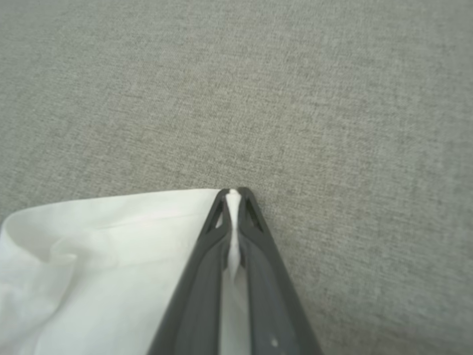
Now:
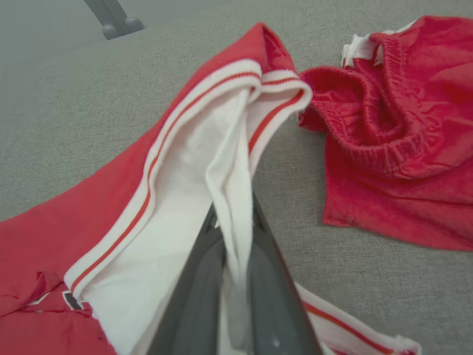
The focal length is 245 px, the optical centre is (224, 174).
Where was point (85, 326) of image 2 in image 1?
out of view
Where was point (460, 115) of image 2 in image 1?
out of view
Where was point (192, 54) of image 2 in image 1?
[454, 176]
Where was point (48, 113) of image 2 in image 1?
[43, 159]
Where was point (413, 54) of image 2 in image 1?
out of view
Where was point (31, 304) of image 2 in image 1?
out of view
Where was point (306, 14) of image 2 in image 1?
out of view
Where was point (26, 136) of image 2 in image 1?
out of view
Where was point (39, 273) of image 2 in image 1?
out of view
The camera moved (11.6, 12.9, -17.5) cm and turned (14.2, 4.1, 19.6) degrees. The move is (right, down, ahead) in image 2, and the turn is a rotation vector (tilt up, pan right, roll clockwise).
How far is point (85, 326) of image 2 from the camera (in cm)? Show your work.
Same point in image 1: out of view, so can't triangulate
Depth: about 16.4 cm
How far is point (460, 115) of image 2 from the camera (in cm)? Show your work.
Same point in image 1: out of view, so can't triangulate
Depth: about 12.9 cm
